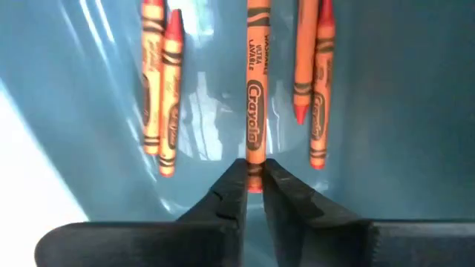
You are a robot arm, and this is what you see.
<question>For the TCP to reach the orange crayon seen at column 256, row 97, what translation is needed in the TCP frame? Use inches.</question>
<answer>In gripper coordinates, the offset from the fingertips to the orange crayon seen at column 256, row 97 is 0.1 inches to the left, 1.4 inches up and 0.2 inches back.</answer>
